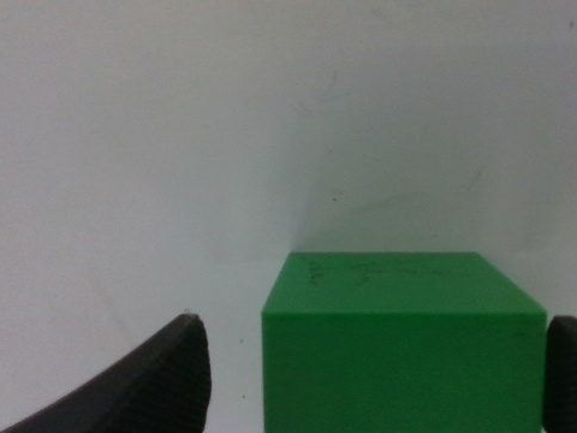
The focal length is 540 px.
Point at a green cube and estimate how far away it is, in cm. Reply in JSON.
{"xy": [404, 331], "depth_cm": 10.0}
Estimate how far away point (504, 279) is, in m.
0.13
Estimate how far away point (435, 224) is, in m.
0.14
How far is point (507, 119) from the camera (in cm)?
14.0
